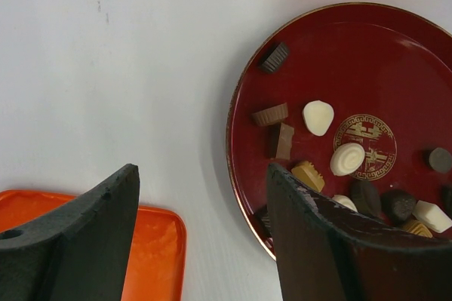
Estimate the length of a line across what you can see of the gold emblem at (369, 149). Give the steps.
Real size ≈ 7.0 cm
Endpoints: (348, 117), (386, 174)
Size in pixels = √((386 - 348)² + (174 - 117)²) = 69 px
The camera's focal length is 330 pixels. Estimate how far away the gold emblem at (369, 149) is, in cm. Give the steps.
Depth = focal length × real size / size in pixels = 330 × 7.0 / 69 = 33.5 cm
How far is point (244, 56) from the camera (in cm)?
34.7
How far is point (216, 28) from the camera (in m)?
0.35
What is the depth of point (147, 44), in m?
0.34
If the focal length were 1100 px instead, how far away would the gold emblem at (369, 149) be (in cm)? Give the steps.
Depth = focal length × real size / size in pixels = 1100 × 7.0 / 69 = 111.6 cm
